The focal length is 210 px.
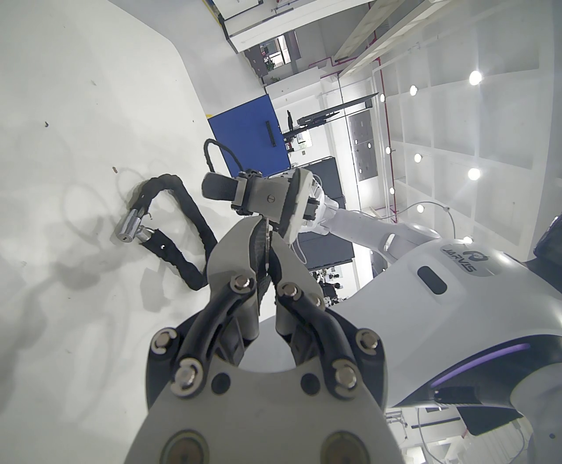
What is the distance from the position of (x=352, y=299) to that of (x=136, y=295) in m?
0.41

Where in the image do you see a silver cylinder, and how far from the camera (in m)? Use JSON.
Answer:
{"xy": [126, 226], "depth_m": 0.271}

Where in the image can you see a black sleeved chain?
(178, 195)

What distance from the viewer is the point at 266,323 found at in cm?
50.0

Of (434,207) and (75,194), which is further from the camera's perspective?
(434,207)

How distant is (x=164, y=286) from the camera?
1.051 ft

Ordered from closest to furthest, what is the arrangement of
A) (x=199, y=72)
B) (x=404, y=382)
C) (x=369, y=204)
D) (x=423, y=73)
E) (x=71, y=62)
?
1. (x=71, y=62)
2. (x=404, y=382)
3. (x=199, y=72)
4. (x=423, y=73)
5. (x=369, y=204)

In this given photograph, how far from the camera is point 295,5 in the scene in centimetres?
404.2

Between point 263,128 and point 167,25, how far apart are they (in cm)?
234.4

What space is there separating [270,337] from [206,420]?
437mm

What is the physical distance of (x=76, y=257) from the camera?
210 mm

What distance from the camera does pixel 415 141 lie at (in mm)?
4642

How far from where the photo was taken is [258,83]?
573.0 cm

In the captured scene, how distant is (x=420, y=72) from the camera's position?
384.6 cm

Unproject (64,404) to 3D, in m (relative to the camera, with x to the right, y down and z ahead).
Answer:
(-0.175, 0.145, 0.159)

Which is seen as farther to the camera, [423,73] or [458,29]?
[423,73]

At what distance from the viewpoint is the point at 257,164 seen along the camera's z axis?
1203 mm

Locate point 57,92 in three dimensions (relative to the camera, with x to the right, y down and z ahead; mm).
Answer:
(-254, -171, 227)

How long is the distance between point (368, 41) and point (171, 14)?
16.508 ft
